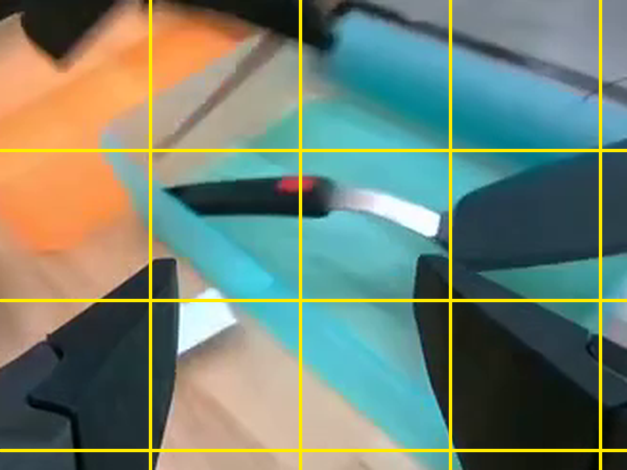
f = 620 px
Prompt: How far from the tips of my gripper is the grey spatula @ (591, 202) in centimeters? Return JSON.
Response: {"answer_cm": 20.6}

